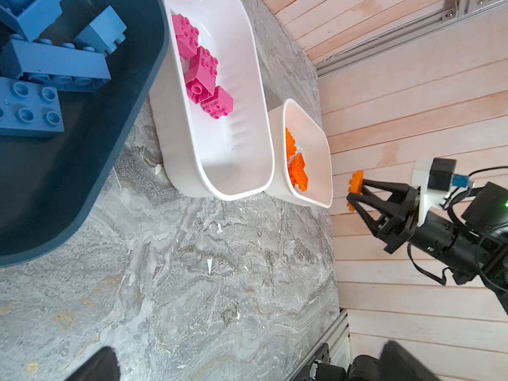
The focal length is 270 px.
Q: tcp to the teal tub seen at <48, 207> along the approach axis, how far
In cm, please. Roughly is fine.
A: 11 centimeters from the fingertips.
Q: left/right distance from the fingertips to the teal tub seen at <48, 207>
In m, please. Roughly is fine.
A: Best guess: 0.14 meters to the left.
